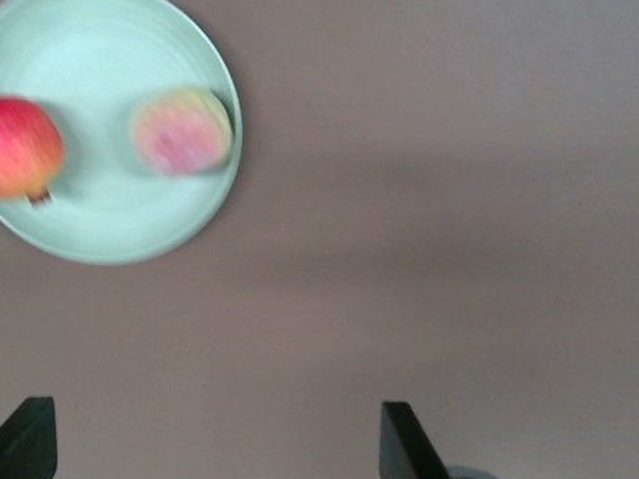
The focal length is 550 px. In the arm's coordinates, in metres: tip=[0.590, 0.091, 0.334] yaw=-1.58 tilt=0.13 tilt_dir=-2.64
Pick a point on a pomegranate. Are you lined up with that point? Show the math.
Pomegranate: at (7, 144)
Going straight down, the gripper lands at: (219, 198)
Error right in the picture ≈ -0.155 m
Error up in the picture ≈ 0.052 m
Picture right, in the arm's axes = (cos(yaw), sin(yaw)) = (cos(-1.58), sin(-1.58)) = (-0.009, -1.000)
Picture up, in the arm's axes = (-sin(yaw), cos(yaw)) = (1.000, -0.009)
Move = error right × picture right + error up × picture up = -0.155 × (-0.009, -1.000) + 0.052 × (1.000, -0.009) = (0.053, 0.155) m
New position = tip + move = (0.590, 0.091) + (0.053, 0.155) = (0.643, 0.246) m
Distance to move = √(0.053² + 0.155²) = 0.164 m
Lined up (within 0.02 m)? 0.164 ≥ 0.02, so no
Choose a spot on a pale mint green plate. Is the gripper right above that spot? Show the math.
Pale mint green plate: at (87, 46)
Going straight down, the gripper lands at: (219, 198)
Error right in the picture ≈ -0.103 m
Error up in the picture ≈ 0.125 m
Picture right, in the arm's axes = (cos(yaw), sin(yaw)) = (cos(-1.58), sin(-1.58)) = (-0.009, -1.000)
Picture up, in the arm's axes = (-sin(yaw), cos(yaw)) = (1.000, -0.009)
Move = error right × picture right + error up × picture up = -0.103 × (-0.009, -1.000) + 0.125 × (1.000, -0.009) = (0.126, 0.102) m
New position = tip + move = (0.590, 0.091) + (0.126, 0.102) = (0.716, 0.193) m
Distance to move = √(0.126² + 0.102²) = 0.162 m
Lined up (within 0.02 m)? 0.162 ≥ 0.02, so no
